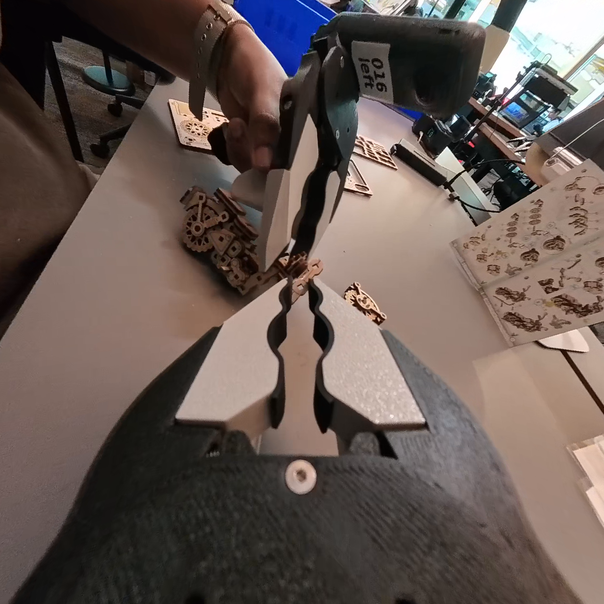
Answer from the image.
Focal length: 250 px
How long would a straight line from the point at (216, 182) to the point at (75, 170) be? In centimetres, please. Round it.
11 centimetres
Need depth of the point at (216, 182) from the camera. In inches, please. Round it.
10 inches
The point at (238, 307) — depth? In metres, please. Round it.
0.19 metres
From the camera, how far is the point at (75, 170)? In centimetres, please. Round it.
20 centimetres
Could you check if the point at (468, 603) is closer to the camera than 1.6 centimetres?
No
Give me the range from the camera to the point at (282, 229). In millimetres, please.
165 millimetres
